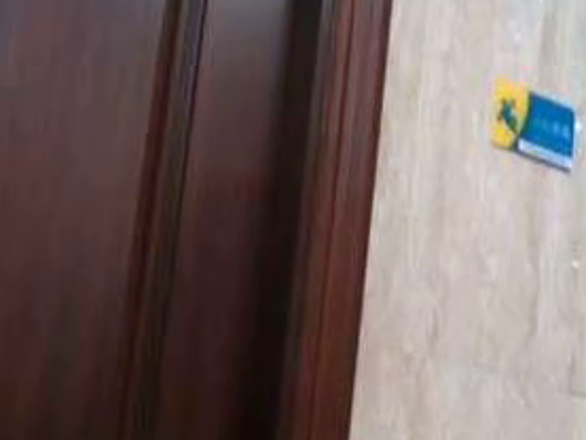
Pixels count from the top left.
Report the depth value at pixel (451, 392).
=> Depth: 0.774 metres.
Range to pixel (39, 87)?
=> Roughly 0.758 metres.
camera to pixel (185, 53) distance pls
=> Roughly 0.820 metres from the viewpoint.
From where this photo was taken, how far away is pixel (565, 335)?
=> That's 0.839 metres.
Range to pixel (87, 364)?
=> Roughly 0.737 metres.
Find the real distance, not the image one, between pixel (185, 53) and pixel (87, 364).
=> roughly 0.293 metres
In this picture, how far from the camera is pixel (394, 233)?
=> 0.778 metres, roughly.
